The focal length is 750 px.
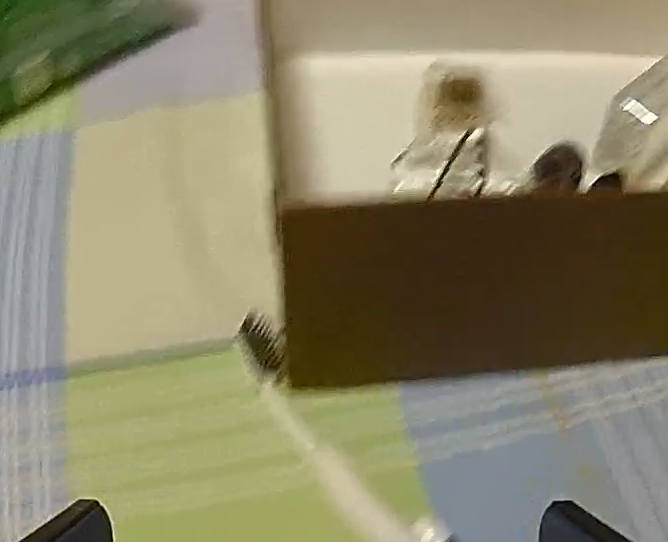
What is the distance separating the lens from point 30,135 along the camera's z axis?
42.3cm

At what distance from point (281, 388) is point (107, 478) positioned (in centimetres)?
8.6

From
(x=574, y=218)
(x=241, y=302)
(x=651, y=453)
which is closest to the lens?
(x=574, y=218)

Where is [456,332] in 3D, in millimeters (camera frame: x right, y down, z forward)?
(50, 25, 299)

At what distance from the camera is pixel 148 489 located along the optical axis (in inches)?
11.58

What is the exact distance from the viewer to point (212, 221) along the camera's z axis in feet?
1.261

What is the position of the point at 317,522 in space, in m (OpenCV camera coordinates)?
(-0.007, 0.101, 0.288)

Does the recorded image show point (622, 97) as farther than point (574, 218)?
Yes

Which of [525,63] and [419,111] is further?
[525,63]

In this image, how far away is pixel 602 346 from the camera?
324 millimetres

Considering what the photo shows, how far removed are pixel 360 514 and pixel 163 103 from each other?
0.928ft

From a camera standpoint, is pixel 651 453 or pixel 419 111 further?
pixel 419 111

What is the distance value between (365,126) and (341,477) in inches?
8.70

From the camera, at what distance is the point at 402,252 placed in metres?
0.255

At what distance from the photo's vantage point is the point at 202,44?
47.9 centimetres

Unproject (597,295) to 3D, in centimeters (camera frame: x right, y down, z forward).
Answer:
(10.7, 0.9, 28.9)

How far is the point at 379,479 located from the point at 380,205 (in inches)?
4.93

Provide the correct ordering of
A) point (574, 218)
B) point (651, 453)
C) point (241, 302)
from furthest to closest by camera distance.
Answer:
1. point (241, 302)
2. point (651, 453)
3. point (574, 218)

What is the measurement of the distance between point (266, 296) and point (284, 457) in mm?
84

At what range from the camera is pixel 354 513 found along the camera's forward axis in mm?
273

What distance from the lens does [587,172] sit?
414mm

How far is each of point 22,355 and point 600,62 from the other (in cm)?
40.8

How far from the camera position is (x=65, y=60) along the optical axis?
0.432 meters
